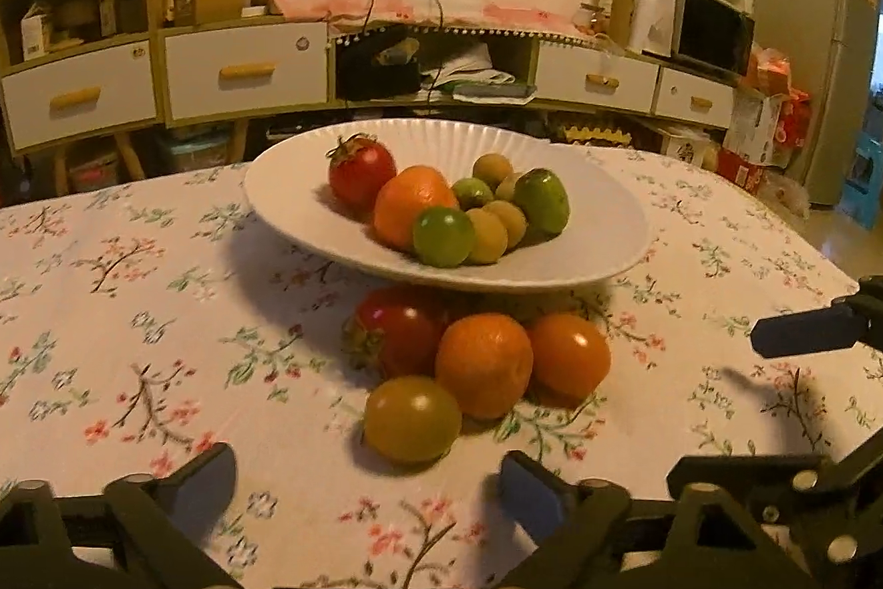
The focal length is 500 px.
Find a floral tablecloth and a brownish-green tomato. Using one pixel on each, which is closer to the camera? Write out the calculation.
Floral tablecloth: pixel (49, 317), depth ≈ 20.9 cm
Brownish-green tomato: pixel (413, 419), depth ≈ 15.0 cm
Comparison: 15.0 < 20.9
Closer: brownish-green tomato
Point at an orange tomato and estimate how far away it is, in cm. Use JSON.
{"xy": [570, 354], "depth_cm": 16.8}
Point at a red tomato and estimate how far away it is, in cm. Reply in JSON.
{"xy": [361, 172], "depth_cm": 24.0}
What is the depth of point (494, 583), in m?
0.13
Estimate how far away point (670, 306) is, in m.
0.23
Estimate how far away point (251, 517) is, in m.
0.14
